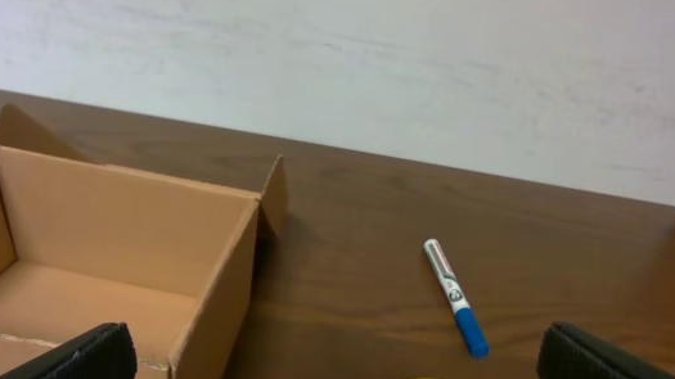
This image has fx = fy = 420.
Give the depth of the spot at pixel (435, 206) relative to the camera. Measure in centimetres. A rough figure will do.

~52 centimetres.

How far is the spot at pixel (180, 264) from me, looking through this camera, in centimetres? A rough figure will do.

~30 centimetres.

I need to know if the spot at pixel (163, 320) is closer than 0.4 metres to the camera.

Yes.

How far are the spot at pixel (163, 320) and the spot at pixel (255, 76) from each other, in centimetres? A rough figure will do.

~38 centimetres.

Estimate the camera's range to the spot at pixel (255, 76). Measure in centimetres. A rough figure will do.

~58 centimetres.

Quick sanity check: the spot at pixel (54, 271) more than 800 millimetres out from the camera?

No.

